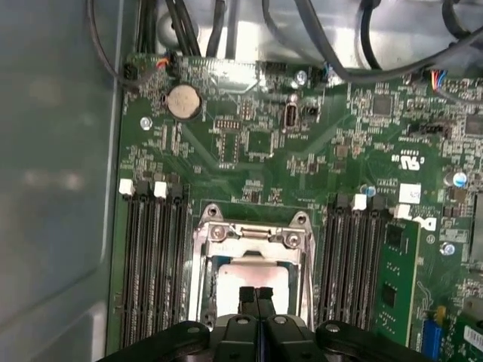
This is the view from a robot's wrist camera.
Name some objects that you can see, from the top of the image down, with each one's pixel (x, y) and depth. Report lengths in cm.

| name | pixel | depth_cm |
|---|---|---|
| black cable | [367, 12] | 19.0 |
| black cable | [183, 13] | 19.5 |
| black cable | [309, 19] | 13.3 |
| black cable | [177, 26] | 19.5 |
| black cable | [274, 30] | 19.8 |
| black cable | [93, 31] | 14.8 |
| black cable | [212, 47] | 19.9 |
| silver screw | [301, 77] | 18.5 |
| black square chip | [382, 105] | 18.5 |
| silver screw | [146, 123] | 18.7 |
| black square chip | [474, 123] | 18.3 |
| green motherboard | [386, 177] | 18.6 |
| silver screw | [218, 233] | 18.4 |
| silver screw | [293, 240] | 18.2 |
| silver screw | [446, 249] | 18.4 |
| black square chip | [389, 294] | 17.0 |
| silver screw | [332, 328] | 10.7 |

